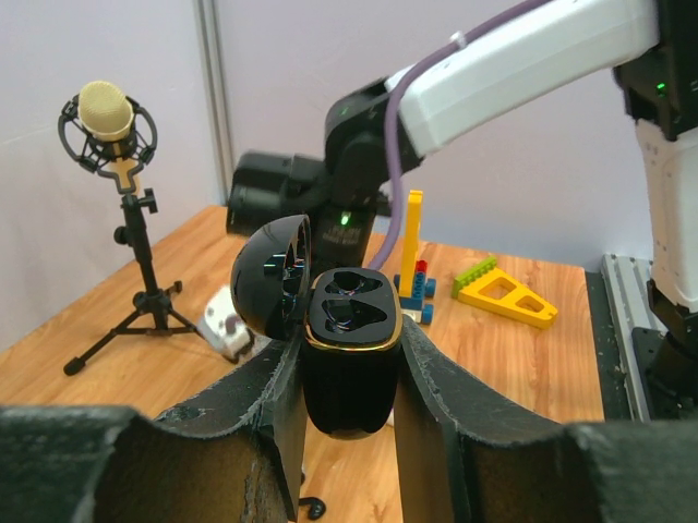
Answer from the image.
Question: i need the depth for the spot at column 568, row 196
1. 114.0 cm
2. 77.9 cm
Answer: 2. 77.9 cm

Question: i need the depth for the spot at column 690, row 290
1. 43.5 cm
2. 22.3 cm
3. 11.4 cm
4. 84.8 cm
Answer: 1. 43.5 cm

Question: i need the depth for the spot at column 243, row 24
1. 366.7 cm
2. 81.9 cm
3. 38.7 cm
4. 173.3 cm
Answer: 2. 81.9 cm

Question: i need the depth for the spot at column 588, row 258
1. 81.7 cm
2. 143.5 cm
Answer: 1. 81.7 cm

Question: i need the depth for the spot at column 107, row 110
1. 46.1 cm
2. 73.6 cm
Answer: 1. 46.1 cm

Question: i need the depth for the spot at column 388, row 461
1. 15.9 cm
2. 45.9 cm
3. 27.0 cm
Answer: 2. 45.9 cm

